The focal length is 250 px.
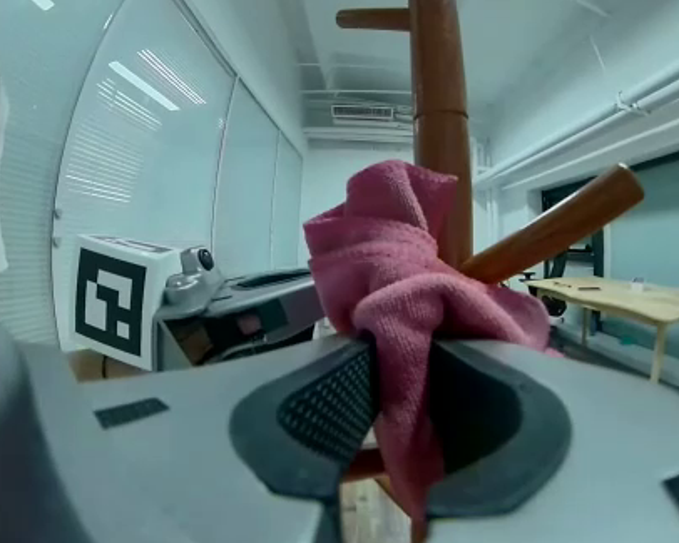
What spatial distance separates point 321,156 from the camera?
3.676 metres

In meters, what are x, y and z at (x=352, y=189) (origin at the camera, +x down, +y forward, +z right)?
(-0.038, 0.114, 0.005)

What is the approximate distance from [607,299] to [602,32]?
2.216m

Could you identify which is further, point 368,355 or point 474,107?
point 474,107

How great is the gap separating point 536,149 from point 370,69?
223.2cm

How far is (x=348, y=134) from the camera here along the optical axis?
133.64 inches

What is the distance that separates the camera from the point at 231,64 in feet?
5.259

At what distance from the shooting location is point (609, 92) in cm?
92.3

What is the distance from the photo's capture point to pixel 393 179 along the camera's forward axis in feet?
0.341

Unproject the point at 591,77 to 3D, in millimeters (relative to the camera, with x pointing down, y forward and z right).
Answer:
(-1577, 1038, 2091)

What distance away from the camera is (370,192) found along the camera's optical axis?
10.9 centimetres

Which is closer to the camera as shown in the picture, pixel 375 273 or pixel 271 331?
pixel 375 273

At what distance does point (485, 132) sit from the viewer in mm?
3266

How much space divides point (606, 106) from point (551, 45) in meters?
1.258

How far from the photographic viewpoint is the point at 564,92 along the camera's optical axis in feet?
4.643

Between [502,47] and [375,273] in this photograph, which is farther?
[502,47]

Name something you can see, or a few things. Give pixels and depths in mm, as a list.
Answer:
- pole [440, 52]: 101 mm
- wooden desk [629, 303]: 866 mm
- cloth [400, 269]: 105 mm

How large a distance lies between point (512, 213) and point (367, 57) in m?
3.027
